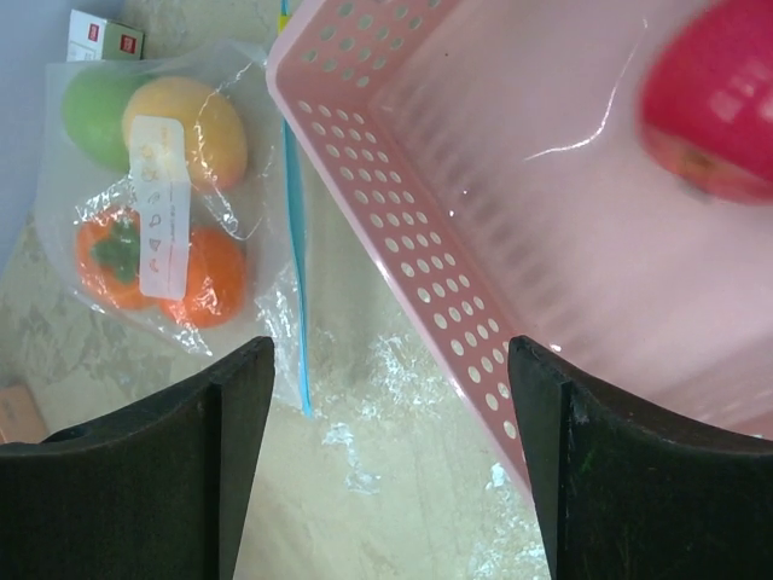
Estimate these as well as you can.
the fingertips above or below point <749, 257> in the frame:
below
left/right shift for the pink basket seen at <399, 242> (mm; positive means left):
-4
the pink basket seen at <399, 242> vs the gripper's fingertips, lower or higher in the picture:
higher
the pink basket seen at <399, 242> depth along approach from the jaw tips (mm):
90
